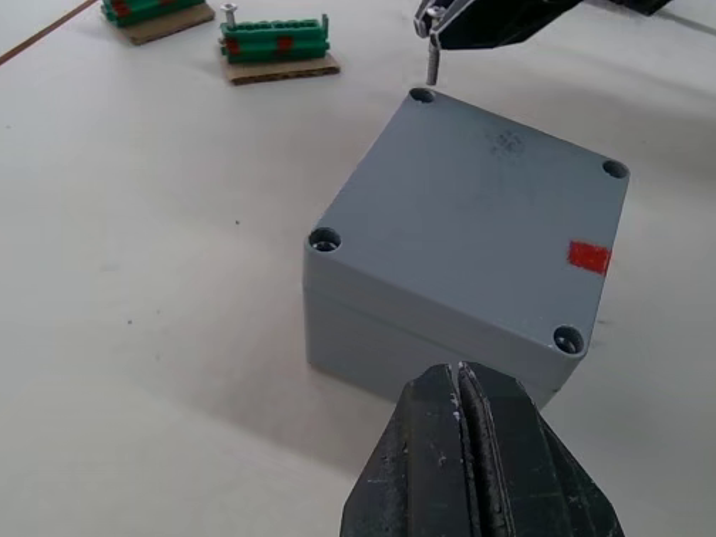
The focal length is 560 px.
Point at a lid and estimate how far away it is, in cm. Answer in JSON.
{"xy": [473, 209], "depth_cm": 14.8}
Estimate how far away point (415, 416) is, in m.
0.075
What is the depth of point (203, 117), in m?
0.235
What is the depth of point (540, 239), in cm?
14.7
